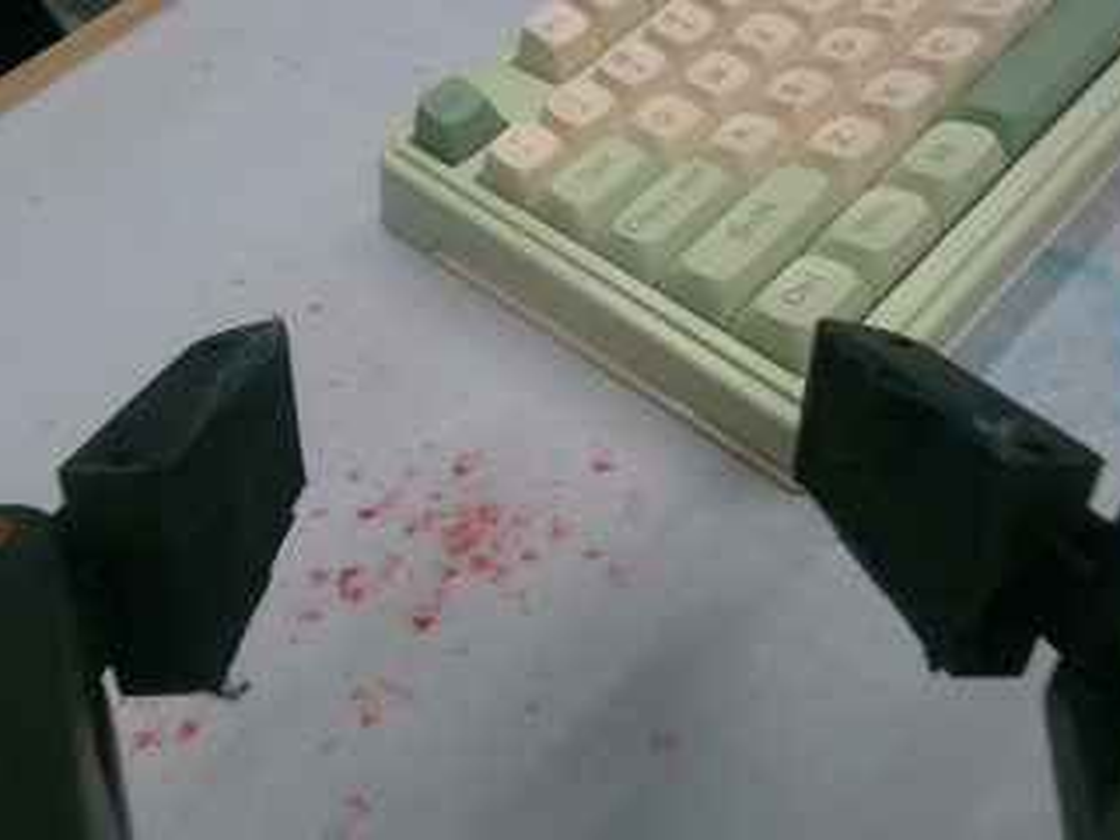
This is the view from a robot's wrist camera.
Would cropping away the right half of this picture keep the long sage-green space bar in view?
Answer:
No
Approaching the long sage-green space bar to sweep it over to the green Ctrl key at pixel (456, 120): come at it from the left or right, in camera terms?
Answer:
Right
